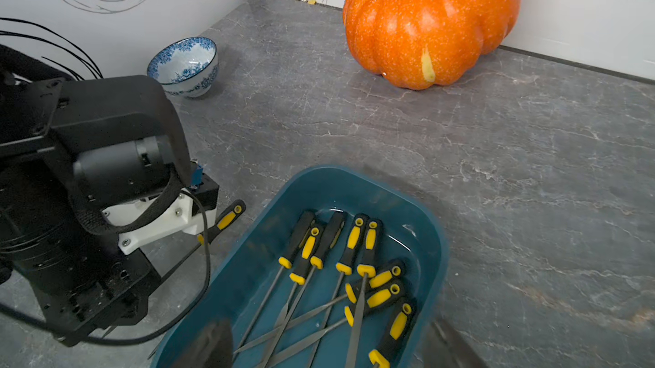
From the fingertips, the distance to the dark teal storage box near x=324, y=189 comes to 9.5 inches.
